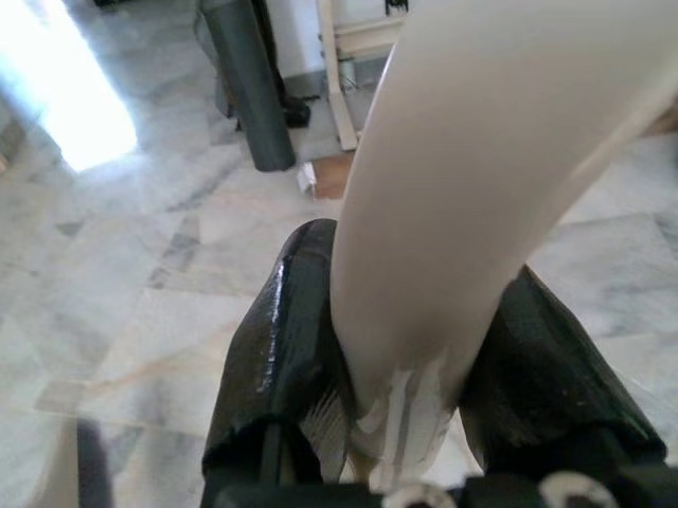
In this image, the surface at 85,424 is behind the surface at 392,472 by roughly 78.5 cm.
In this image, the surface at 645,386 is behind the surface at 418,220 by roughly 71.8 cm.
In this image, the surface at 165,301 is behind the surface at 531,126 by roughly 98.3 cm.
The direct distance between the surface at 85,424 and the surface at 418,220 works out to 102.2 cm.
